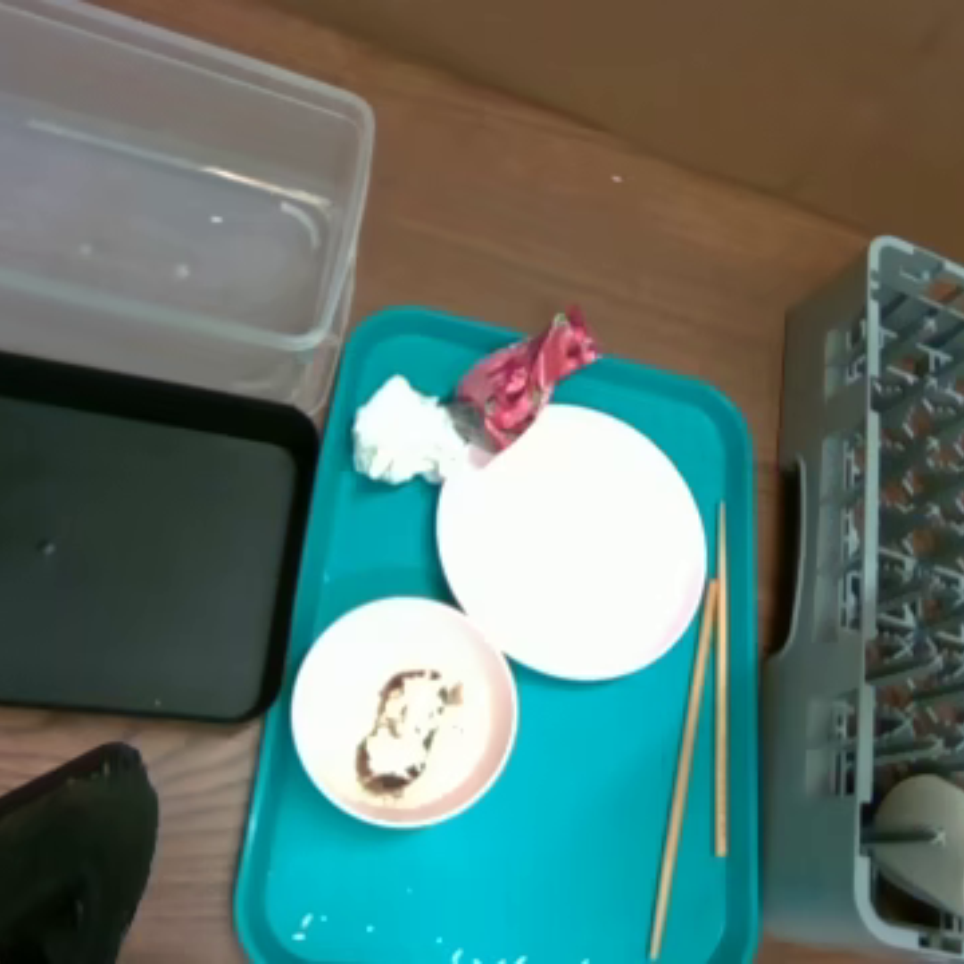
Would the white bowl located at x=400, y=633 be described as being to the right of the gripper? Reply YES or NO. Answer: NO
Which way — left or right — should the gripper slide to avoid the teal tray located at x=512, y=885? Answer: right
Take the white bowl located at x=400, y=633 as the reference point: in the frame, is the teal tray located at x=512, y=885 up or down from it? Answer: down
